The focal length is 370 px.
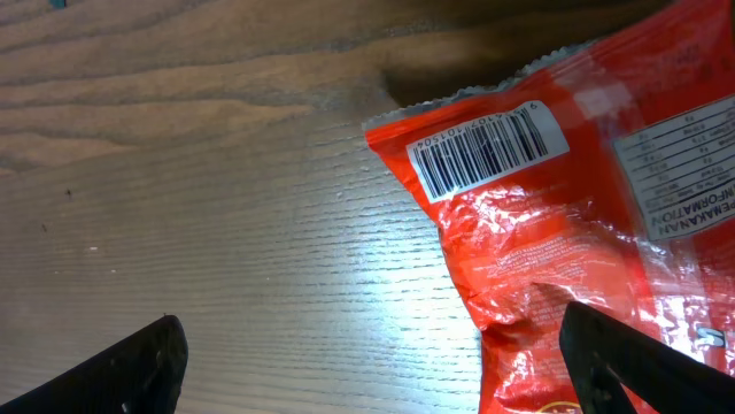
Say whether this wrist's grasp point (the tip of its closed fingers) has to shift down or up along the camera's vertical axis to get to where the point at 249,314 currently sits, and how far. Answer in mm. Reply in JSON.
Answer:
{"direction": "down", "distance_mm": 25}

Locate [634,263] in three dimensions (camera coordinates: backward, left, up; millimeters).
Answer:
(-110, -80, -17)

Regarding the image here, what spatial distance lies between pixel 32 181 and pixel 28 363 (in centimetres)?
16.1

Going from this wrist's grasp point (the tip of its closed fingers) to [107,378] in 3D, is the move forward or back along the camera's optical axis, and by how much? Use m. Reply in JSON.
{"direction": "back", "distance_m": 0.027}

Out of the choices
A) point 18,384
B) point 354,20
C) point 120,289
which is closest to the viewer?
point 354,20

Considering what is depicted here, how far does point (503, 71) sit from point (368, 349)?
14.2 centimetres

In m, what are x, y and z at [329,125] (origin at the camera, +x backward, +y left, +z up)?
(-0.159, 0.015, 0.034)

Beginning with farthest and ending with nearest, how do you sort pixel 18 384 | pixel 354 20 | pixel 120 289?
pixel 18 384 > pixel 120 289 > pixel 354 20

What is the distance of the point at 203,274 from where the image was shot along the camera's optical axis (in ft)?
0.67

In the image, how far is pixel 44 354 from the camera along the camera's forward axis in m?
0.27

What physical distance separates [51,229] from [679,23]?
31.7 centimetres

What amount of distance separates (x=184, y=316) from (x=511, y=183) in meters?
0.20

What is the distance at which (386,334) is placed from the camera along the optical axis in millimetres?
184

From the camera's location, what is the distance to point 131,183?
0.20 meters

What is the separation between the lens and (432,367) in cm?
18.3

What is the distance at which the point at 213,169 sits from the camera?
18.2 cm

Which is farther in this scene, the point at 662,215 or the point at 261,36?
the point at 261,36

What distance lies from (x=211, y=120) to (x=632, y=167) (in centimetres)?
16.4

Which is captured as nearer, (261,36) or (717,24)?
(717,24)

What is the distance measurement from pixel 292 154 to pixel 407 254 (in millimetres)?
68

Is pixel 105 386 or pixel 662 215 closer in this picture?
pixel 105 386

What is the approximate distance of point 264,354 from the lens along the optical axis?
0.21 metres

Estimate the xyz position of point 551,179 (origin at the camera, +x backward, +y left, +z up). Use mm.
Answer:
(-108, -55, 7)

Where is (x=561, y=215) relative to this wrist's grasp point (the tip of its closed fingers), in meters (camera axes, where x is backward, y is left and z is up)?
(-0.016, -0.059, 0.032)

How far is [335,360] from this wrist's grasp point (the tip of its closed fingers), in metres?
0.12

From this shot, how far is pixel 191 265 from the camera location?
0.21 metres

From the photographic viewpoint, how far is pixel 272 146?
169mm
